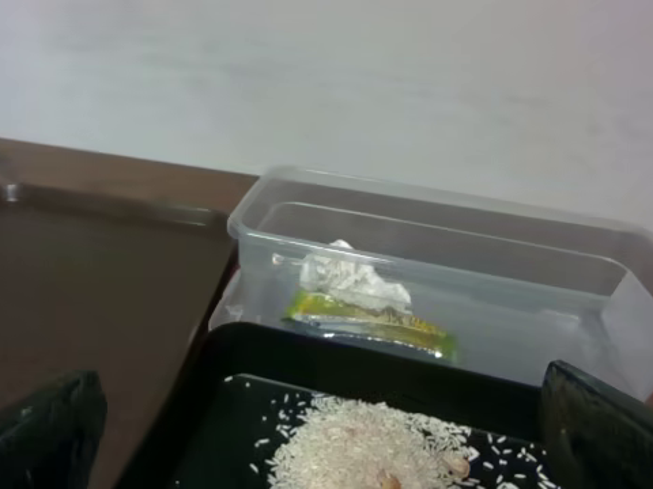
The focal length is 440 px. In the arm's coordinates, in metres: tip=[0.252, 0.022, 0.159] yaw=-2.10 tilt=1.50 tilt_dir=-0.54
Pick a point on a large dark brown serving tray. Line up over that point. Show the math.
Large dark brown serving tray: pixel (49, 283)
Going straight down, the gripper lands: below the picture
Gap right in the picture ≈ -0.216 m
Gap up in the picture ≈ 0.247 m
Picture right, in the arm's axes = (cos(yaw), sin(yaw)) = (cos(-2.10), sin(-2.10)) = (-0.505, -0.863)
Picture up, in the arm's axes = (-sin(yaw), cos(yaw)) = (0.863, -0.505)
Move = gap right × picture right + gap up × picture up = -0.216 × (-0.505, -0.863) + 0.247 × (0.863, -0.505) = (0.322, 0.062) m
Target = tip + move = (0.252, 0.022) + (0.322, 0.062) = (0.574, 0.084) m
Distance to move = √(0.322² + 0.062²) = 0.328 m
Lined up to begin with (within 0.02 m)? 0.328 ≥ 0.02, so no
